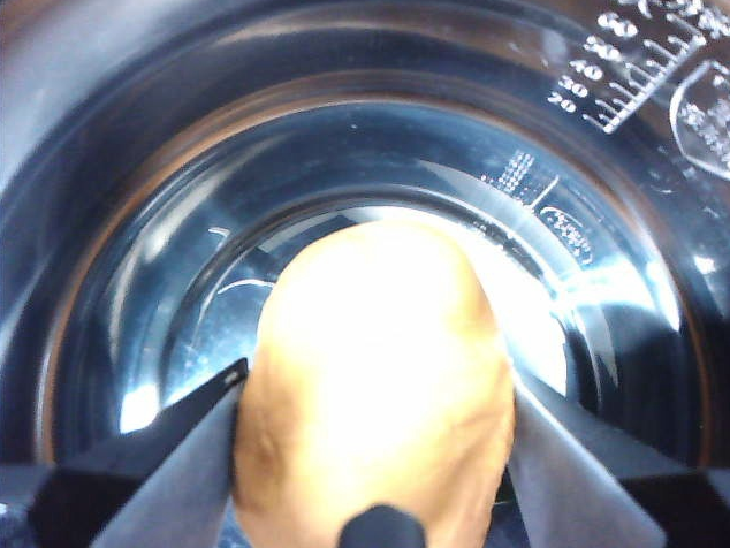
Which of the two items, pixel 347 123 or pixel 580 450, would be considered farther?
pixel 347 123

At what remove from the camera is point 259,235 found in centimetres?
16.6

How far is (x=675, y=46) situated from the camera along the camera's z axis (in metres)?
0.09

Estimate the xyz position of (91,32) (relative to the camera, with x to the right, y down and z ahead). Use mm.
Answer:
(-53, -47, 102)

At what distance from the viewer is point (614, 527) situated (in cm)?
7.8

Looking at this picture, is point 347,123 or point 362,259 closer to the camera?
point 362,259

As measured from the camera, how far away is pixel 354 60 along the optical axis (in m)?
0.12

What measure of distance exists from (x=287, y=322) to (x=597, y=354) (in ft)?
0.33

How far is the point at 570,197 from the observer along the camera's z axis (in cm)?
14.1

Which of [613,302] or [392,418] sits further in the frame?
[613,302]

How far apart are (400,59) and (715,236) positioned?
82 millimetres

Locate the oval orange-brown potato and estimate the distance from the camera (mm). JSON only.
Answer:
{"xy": [374, 375], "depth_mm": 91}

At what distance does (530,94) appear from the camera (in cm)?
12.1

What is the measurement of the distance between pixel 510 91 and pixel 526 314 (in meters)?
0.07

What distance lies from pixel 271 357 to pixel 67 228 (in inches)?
2.67

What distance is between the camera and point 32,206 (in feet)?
0.39

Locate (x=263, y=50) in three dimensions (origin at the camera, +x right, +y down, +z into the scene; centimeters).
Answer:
(-2.3, -5.0, 11.6)

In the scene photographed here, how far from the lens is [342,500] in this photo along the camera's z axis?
0.09 meters
